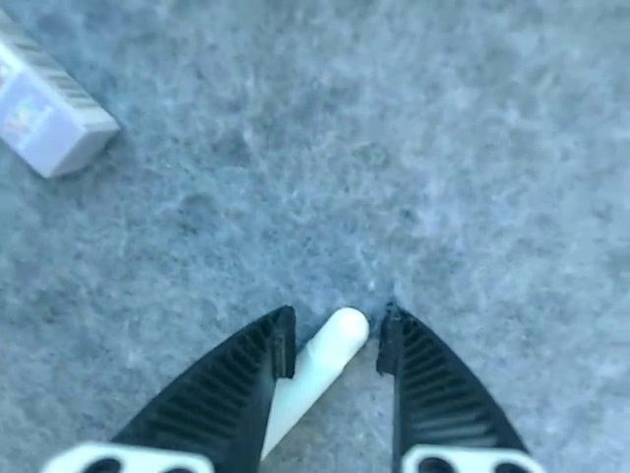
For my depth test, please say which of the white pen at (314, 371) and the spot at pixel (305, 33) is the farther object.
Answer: the white pen at (314, 371)
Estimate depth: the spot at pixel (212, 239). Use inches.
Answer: 4.5in
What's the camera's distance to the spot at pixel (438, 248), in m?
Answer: 0.110m
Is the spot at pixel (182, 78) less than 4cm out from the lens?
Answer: nope
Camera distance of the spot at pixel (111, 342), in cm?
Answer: 12.7cm
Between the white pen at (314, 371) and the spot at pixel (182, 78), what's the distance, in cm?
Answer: 7.9cm
